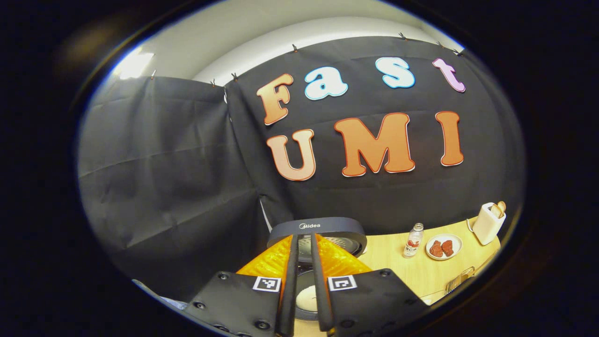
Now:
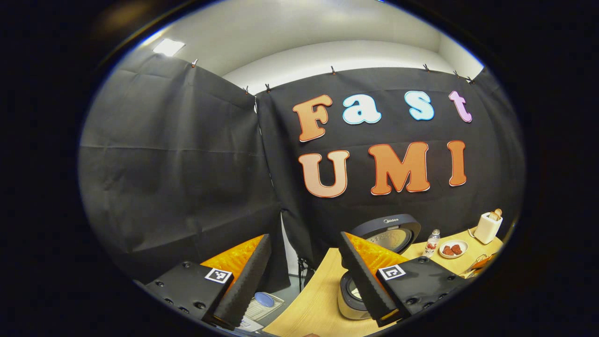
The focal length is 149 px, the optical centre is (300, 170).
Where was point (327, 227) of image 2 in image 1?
[305, 211]
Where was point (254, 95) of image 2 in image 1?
[223, 86]
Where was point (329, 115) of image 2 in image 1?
[291, 94]
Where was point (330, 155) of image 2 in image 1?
[295, 136]
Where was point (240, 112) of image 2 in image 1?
[207, 106]
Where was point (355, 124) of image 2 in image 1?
[319, 99]
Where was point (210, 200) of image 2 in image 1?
[181, 195]
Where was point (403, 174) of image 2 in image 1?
[379, 151]
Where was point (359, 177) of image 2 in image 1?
[327, 157]
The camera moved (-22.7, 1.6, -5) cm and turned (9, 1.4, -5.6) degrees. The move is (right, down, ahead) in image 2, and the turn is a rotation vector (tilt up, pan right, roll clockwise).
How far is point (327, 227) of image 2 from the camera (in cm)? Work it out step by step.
Same point in image 1: (305, 211)
Lens distortion: too large to triangulate
Depth by eye ≈ 101.5 cm
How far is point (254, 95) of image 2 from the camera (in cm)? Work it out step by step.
Same point in image 1: (223, 86)
Lens distortion: too large to triangulate
Depth by eye ≈ 117.5 cm
